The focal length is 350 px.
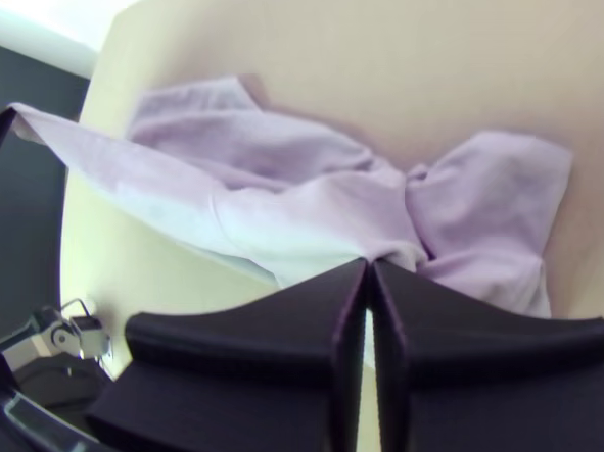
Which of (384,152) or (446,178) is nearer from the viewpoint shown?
(446,178)

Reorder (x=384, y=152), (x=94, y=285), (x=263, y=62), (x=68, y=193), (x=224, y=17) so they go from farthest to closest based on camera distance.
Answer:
1. (x=68, y=193)
2. (x=94, y=285)
3. (x=224, y=17)
4. (x=263, y=62)
5. (x=384, y=152)

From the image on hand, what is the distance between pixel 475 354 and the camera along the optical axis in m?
0.04

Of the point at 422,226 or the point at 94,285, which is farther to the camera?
the point at 94,285

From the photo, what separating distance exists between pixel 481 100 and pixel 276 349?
274mm

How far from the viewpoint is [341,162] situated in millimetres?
301

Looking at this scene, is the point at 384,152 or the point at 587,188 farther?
the point at 384,152

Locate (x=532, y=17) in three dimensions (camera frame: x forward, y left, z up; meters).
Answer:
(0.213, -0.193, 0.177)

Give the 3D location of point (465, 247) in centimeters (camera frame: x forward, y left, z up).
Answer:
(21.9, -10.9, -1.7)

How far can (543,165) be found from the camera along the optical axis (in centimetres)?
20.2

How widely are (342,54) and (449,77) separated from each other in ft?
0.37

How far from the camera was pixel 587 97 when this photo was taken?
0.632 ft

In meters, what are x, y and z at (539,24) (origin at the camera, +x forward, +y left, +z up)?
(0.210, -0.196, 0.169)

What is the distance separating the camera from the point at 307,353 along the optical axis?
1.59 inches

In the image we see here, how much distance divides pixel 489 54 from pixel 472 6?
5.5 cm

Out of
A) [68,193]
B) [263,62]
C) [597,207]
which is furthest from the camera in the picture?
[68,193]

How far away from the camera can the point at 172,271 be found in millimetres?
441

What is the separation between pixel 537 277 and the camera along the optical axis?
20.1 centimetres

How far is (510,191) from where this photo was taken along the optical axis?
0.21 m

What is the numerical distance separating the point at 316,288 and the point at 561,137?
0.24 metres

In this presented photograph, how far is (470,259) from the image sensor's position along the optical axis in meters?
0.21

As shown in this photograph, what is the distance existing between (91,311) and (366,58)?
0.67 m

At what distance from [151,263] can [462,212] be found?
0.41 metres
